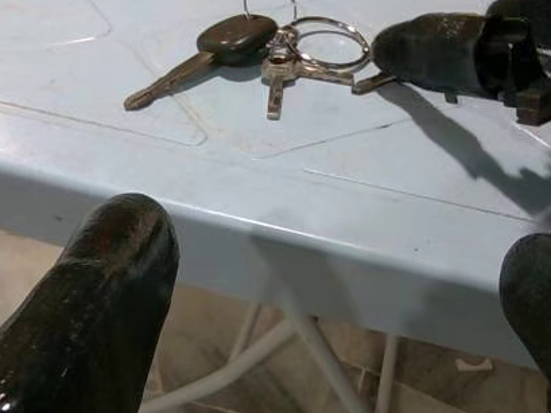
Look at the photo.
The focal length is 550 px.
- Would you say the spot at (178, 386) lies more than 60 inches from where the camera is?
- no
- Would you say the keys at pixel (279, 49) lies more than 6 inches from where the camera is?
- yes
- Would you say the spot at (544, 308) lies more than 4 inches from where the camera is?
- no
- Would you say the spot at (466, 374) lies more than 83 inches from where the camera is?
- no
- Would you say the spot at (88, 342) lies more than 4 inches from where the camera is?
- no
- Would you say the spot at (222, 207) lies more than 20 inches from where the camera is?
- no
